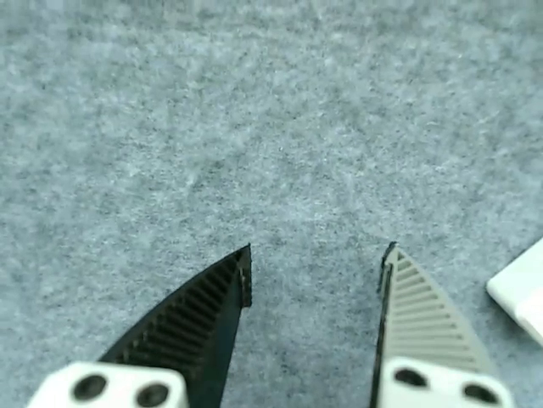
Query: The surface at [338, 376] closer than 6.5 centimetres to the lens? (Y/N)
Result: N
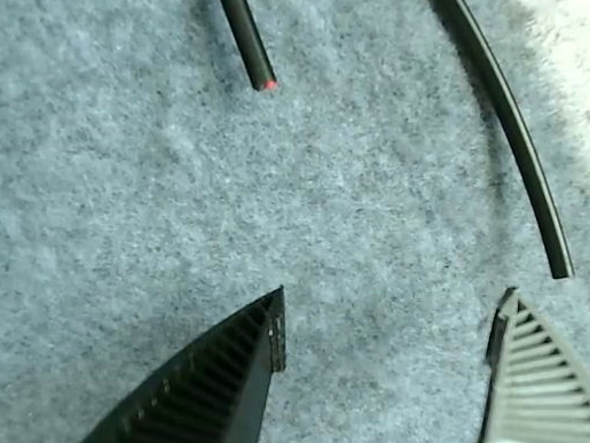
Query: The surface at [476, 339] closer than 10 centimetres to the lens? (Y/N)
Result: N
